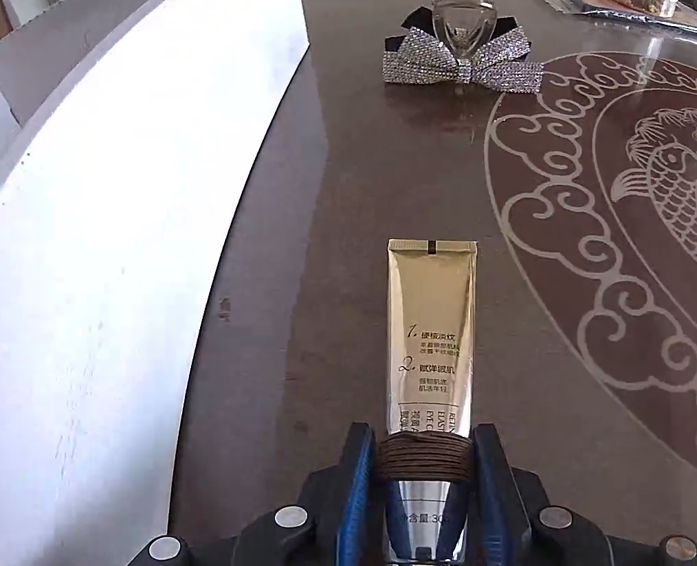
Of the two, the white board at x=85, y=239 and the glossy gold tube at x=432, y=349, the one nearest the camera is the white board.
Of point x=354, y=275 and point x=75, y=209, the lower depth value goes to point x=75, y=209.
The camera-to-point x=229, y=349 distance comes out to 152 millimetres.
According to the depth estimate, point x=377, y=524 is 111 millimetres from the camera.
